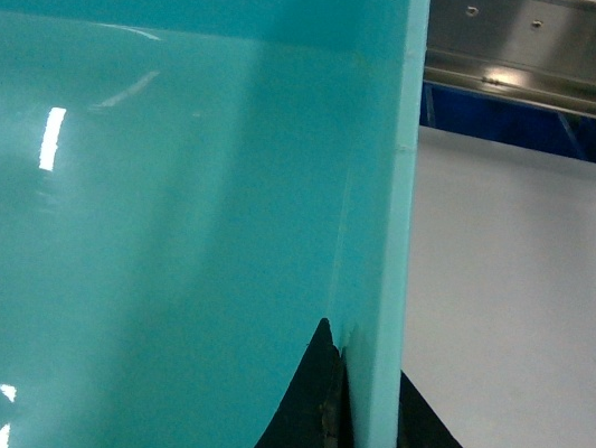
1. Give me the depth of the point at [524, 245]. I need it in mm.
Looks like 443 mm.
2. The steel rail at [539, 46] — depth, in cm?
It's roughly 41.4 cm from the lens.
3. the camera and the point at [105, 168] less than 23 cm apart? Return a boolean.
True
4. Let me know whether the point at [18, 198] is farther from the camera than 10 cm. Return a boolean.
True
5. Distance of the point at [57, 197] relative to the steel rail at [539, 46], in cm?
Roughly 42.6 cm in a straight line.
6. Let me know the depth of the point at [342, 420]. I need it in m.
About 0.073 m from the camera.
